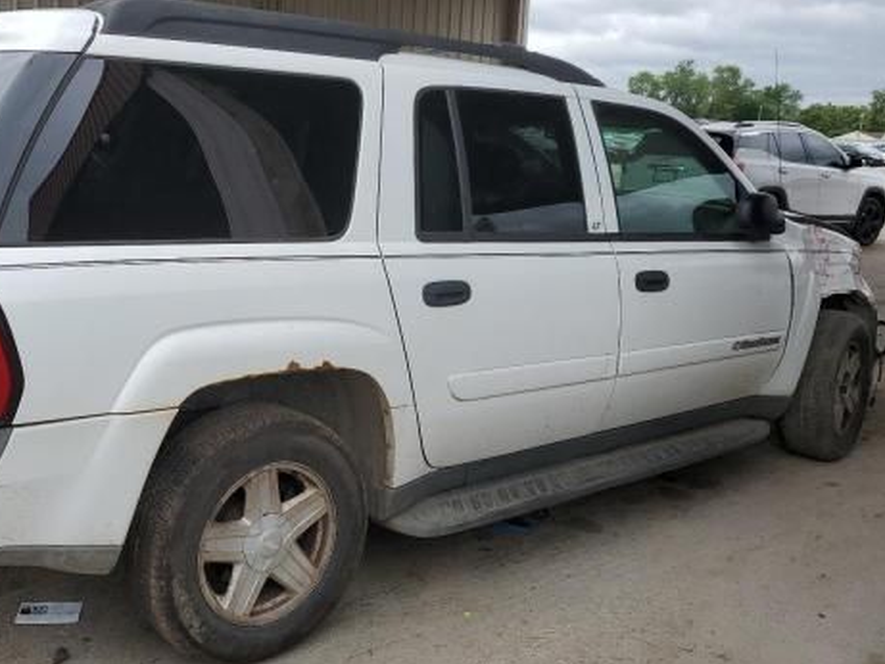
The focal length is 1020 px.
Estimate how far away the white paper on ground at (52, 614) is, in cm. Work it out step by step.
Endpoints: (15, 613), (81, 613)
Physical size ≈ 22.1 cm
Size in pixels = 81 − 15 = 66 px
Distance = focal length × physical size ÷ size in pixels = 1020 × 22.1 ÷ 66 = 341.5 cm
